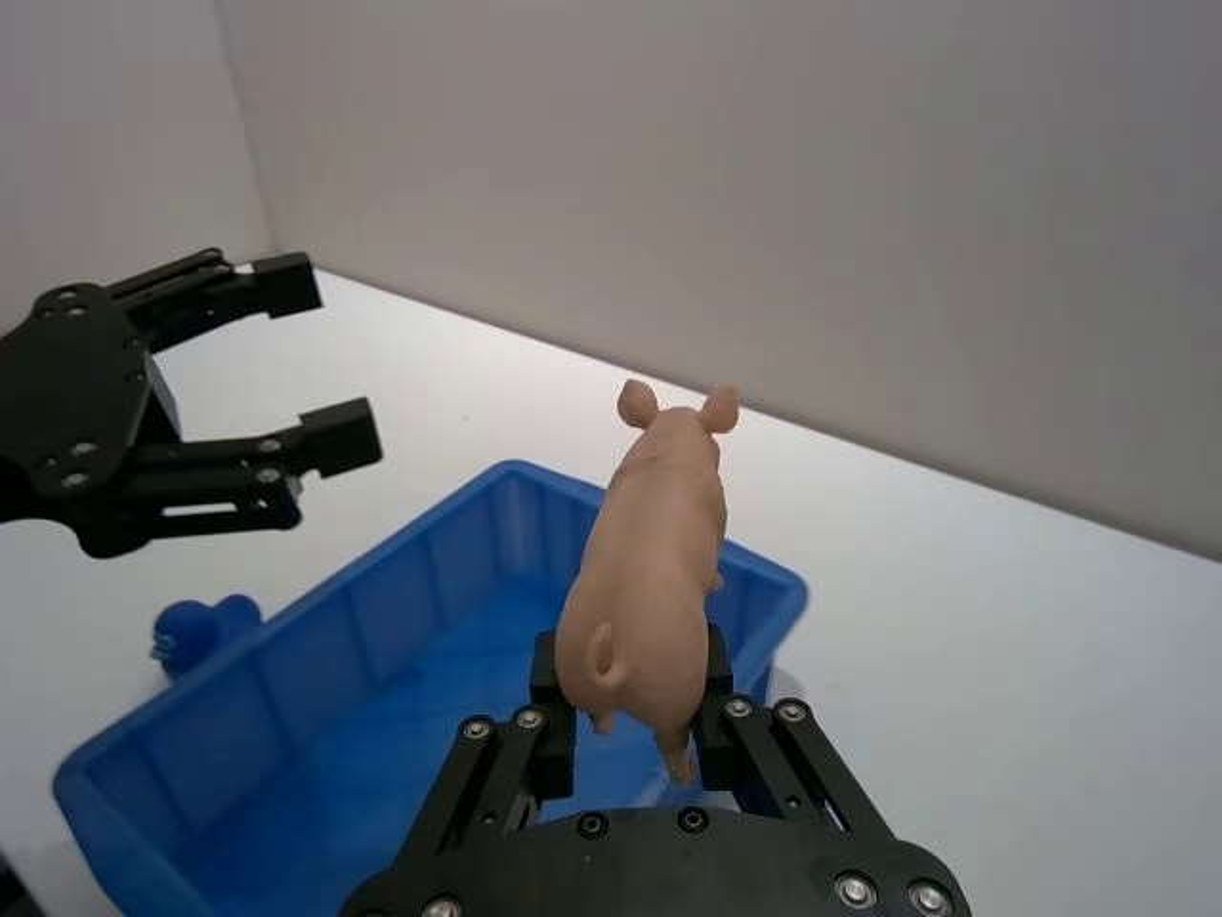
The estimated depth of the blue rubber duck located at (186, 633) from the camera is 35 cm.
